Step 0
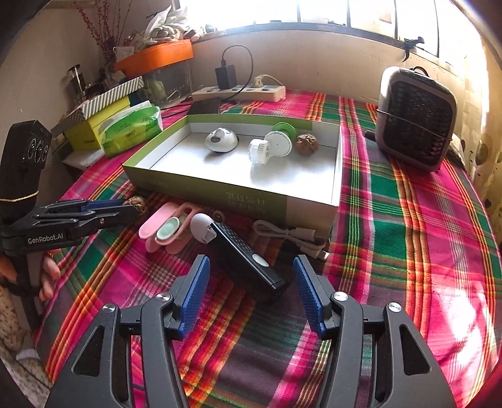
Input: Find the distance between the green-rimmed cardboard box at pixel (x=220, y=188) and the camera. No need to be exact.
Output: 6 inches.
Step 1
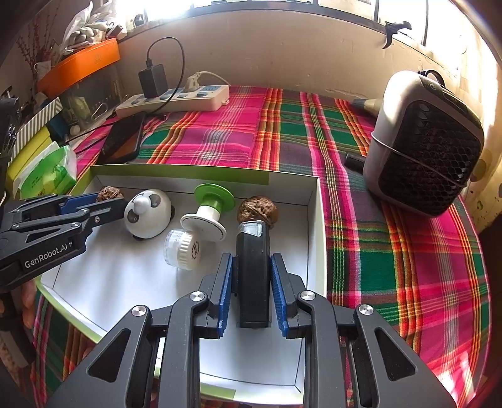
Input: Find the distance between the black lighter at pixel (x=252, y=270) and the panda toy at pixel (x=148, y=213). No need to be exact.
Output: 4 inches.
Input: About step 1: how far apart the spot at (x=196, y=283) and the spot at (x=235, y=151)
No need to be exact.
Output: 6 inches.
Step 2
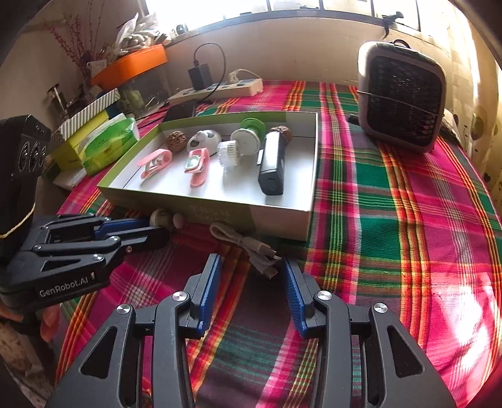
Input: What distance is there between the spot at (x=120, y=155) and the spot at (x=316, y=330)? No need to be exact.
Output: 15 inches.
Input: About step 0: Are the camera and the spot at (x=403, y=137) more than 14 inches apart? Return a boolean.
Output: False
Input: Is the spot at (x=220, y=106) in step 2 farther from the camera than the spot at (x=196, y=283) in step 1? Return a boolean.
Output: True
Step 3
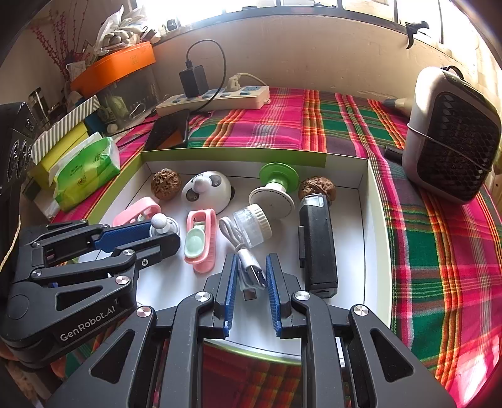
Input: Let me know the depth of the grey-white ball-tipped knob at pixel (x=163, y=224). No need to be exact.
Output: 5 inches.
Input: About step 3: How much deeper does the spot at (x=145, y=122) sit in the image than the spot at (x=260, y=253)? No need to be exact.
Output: 9 inches.
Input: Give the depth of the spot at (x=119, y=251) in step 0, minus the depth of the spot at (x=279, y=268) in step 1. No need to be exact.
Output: 2 inches.
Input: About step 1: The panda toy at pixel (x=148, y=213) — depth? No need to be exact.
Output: 6 inches.
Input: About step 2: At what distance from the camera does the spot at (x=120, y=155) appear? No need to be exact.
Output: 12 inches.
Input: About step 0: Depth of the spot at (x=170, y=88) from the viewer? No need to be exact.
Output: 20 inches.
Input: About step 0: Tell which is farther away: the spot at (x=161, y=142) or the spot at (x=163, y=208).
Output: The spot at (x=161, y=142).
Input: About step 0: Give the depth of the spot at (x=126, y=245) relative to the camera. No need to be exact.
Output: 6 inches.
